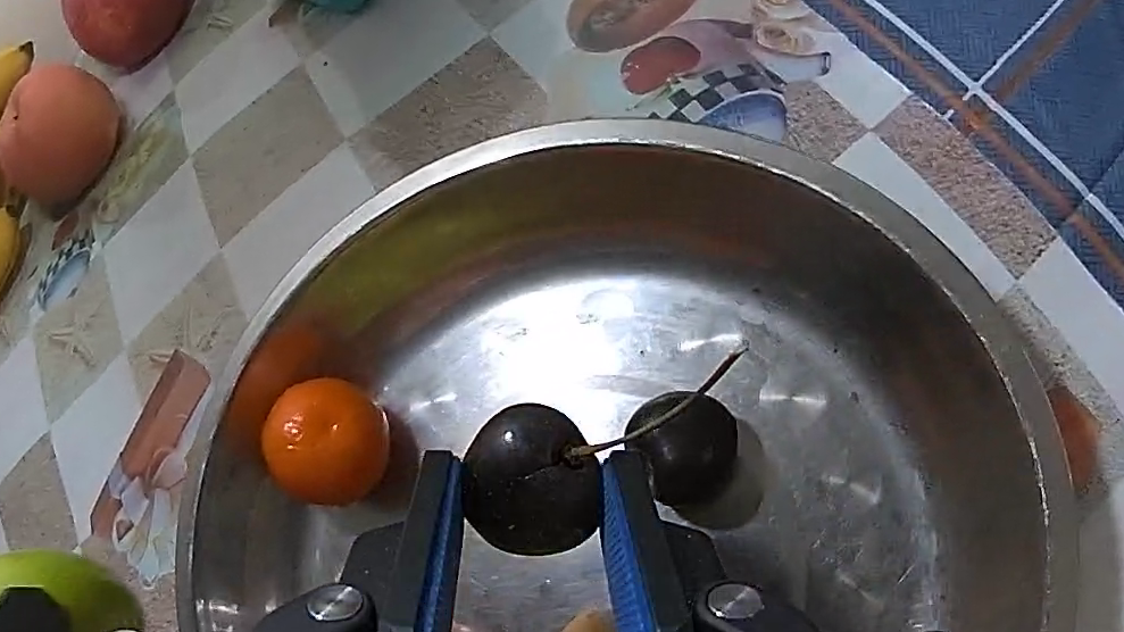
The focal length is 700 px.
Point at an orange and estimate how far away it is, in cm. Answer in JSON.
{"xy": [327, 432], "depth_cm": 18.1}
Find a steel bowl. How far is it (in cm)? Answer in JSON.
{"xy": [580, 267], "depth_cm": 19.6}
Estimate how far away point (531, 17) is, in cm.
24.0
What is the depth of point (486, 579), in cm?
18.1
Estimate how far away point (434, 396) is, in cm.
20.4
